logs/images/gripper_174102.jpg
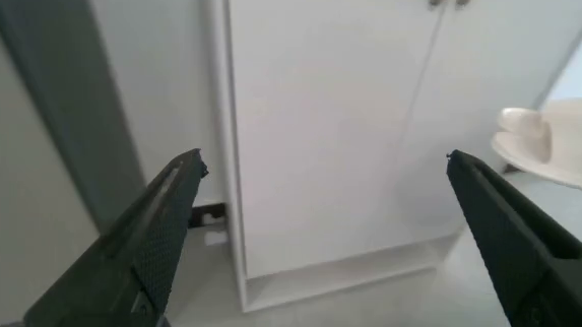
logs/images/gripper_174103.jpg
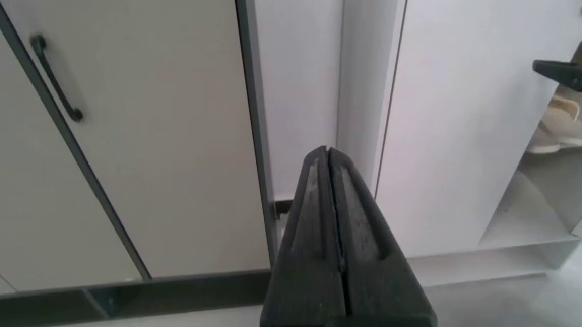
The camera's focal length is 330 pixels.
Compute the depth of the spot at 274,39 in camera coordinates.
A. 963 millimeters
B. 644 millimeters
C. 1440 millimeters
B
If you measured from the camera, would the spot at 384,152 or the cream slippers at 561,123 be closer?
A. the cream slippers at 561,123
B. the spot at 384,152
B
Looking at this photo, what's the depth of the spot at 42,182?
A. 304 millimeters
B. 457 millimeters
B
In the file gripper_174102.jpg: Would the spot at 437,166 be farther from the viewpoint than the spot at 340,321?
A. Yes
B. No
B
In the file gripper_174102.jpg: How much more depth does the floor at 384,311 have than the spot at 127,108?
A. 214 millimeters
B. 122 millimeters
B
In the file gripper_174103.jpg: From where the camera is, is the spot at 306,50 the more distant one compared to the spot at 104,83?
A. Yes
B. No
A
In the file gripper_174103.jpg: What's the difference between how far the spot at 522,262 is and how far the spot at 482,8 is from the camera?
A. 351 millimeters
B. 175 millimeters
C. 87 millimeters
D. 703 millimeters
A
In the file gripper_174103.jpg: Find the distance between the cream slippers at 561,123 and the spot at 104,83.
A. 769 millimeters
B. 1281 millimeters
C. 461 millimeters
A
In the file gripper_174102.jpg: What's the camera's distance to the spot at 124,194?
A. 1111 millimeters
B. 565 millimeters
B
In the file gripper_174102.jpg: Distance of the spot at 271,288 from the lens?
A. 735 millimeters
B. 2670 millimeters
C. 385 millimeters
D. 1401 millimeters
A
